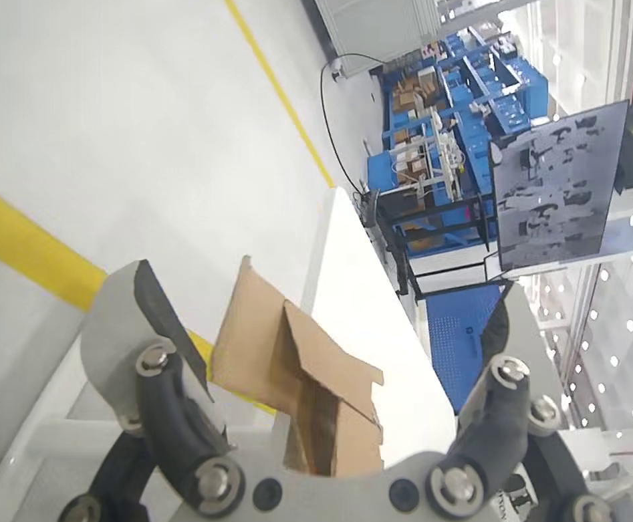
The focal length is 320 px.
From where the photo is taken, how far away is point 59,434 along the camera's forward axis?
1.662 ft

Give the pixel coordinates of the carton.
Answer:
[305, 378]

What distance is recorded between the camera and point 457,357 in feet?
11.53

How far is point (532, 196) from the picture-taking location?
7.531 ft

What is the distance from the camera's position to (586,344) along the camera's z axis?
5.62m

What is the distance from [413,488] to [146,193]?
1002 millimetres

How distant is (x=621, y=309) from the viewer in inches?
186.69

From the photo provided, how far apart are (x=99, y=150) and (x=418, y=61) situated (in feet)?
19.55

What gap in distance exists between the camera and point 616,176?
224.9cm

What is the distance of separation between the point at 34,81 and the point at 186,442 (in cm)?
96.2

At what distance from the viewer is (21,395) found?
0.57m

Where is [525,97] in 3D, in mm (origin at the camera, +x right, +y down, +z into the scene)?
(2579, -2031, 3734)

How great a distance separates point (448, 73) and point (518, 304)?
631.4cm

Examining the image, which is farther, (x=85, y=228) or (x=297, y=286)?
(x=297, y=286)

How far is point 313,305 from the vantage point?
29.0 cm

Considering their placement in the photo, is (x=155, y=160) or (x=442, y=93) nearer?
(x=155, y=160)

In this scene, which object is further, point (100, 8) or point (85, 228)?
point (100, 8)

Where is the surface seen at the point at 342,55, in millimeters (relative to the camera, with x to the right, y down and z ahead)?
(228, -1813, 2817)
